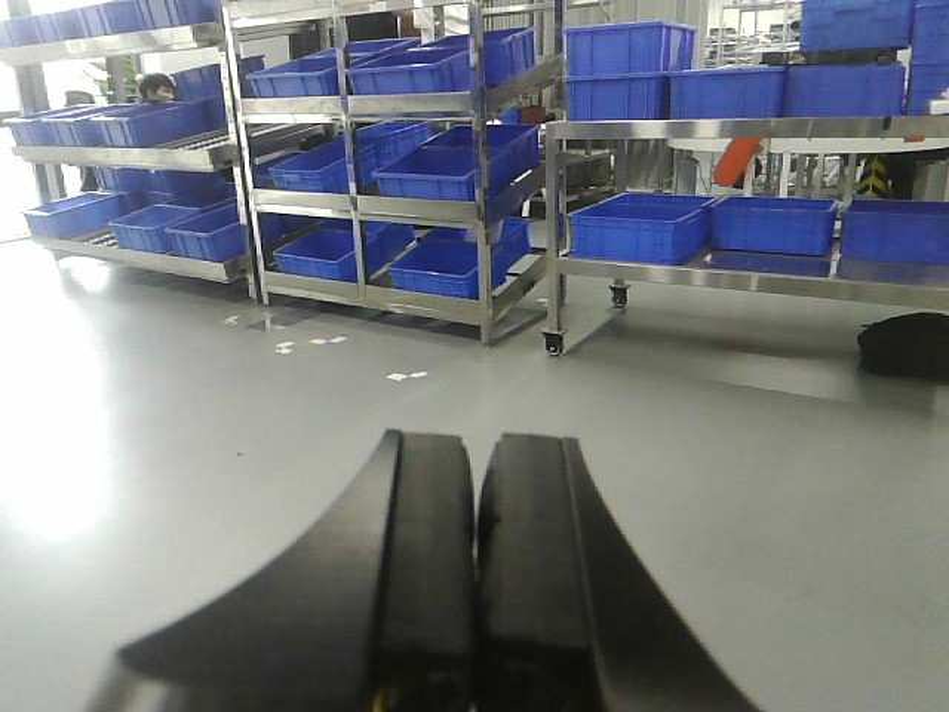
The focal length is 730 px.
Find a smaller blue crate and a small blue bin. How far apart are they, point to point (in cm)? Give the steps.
Smaller blue crate: at (789, 226), depth: about 251.7 cm
Small blue bin: at (625, 48), depth: about 230.3 cm
Gap across the image: about 80.4 cm
Depth gap = 251.7 - 230.3 = 21.4 cm
Distance = sqrt(gap across the image^2 + depth gap^2) = sqrt(80.4^2 + 21.4^2) = 83.2 cm
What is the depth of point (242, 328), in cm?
309.5
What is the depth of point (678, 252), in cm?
247.1
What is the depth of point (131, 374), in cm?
265.1
